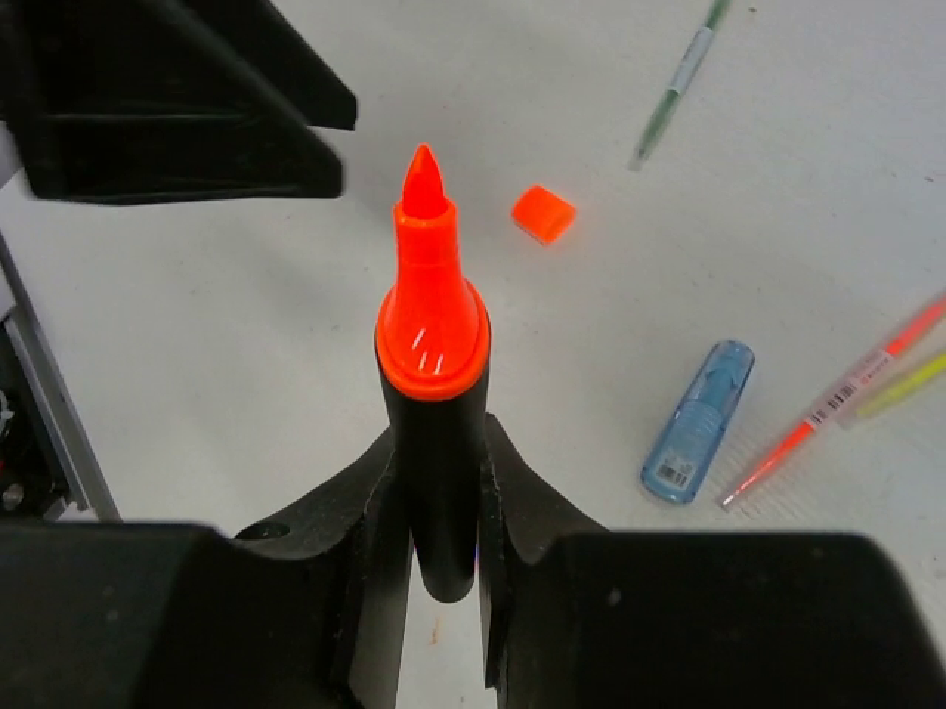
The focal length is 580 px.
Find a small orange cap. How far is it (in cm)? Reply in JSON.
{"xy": [544, 213], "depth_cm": 34.7}
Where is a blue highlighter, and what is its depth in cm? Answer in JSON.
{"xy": [699, 423], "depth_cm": 27.7}
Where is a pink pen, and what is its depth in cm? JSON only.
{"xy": [835, 406], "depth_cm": 26.3}
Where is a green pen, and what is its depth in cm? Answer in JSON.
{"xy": [677, 81], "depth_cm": 35.4}
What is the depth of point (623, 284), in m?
0.33
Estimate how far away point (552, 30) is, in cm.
40.5
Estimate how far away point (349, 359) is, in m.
0.38
